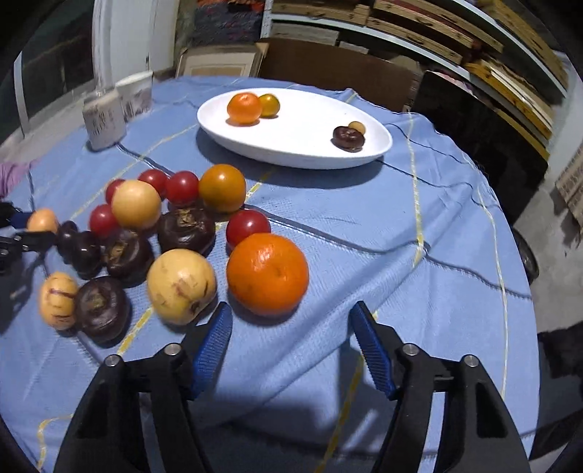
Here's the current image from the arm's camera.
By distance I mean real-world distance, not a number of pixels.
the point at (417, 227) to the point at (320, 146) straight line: 150 mm
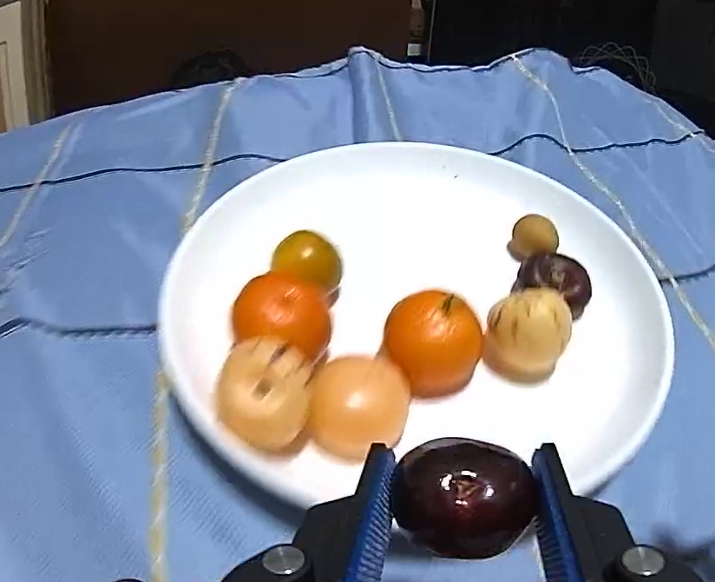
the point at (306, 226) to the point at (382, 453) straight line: 224 mm
